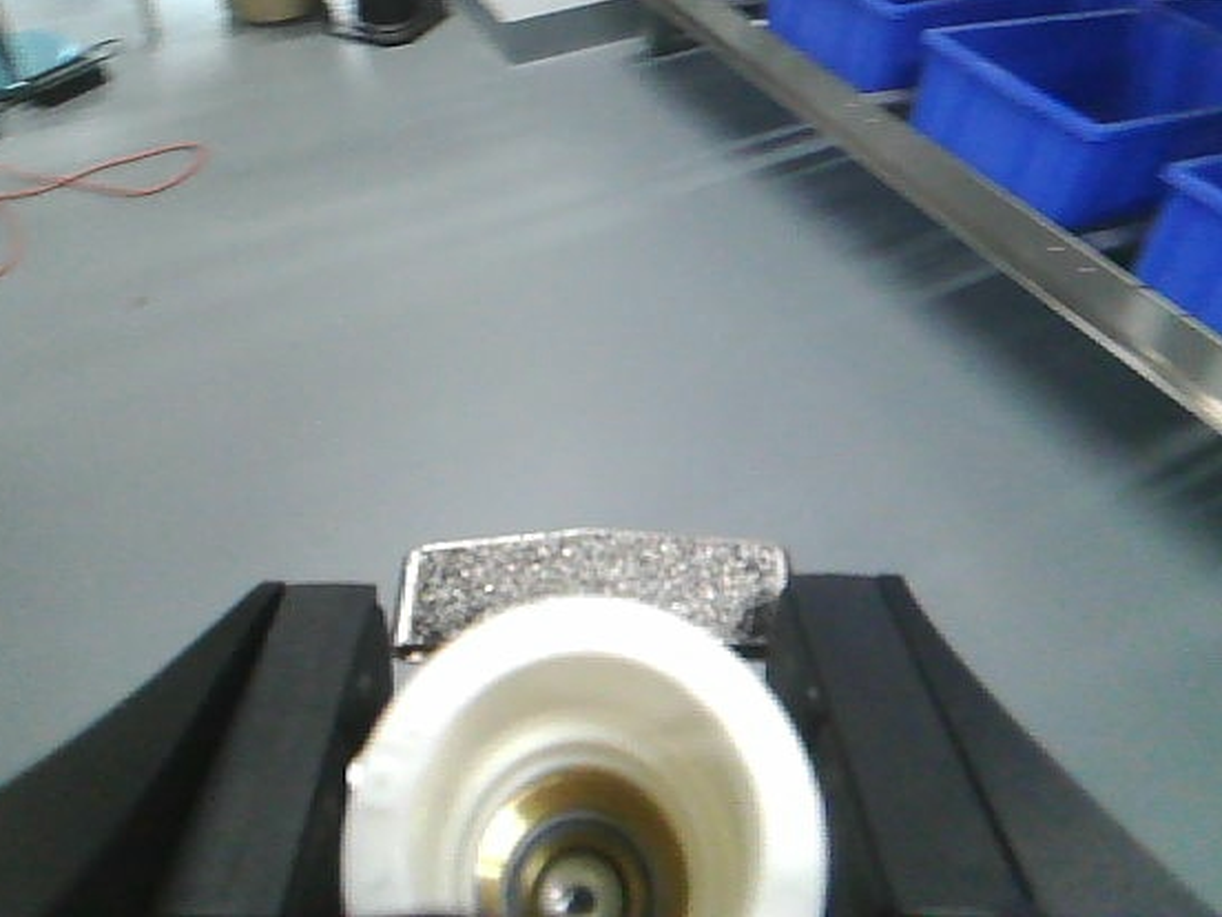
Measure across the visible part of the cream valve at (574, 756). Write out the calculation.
True size ≈ 4.6 cm
Edge pixels: (357, 756), (809, 756)
Size in the image = 809 - 357 = 452 px
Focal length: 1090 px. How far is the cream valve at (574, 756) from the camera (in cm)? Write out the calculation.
Depth = focal length · true size / size in the image = 1090 · 4.6 / 452 = 11.1 cm
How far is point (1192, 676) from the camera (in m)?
1.35
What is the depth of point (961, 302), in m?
1.89
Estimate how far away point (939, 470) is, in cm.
161.2
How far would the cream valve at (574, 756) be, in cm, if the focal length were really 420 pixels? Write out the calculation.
Depth = focal length · true size / size in the image = 420 · 4.6 / 452 = 4.3 cm
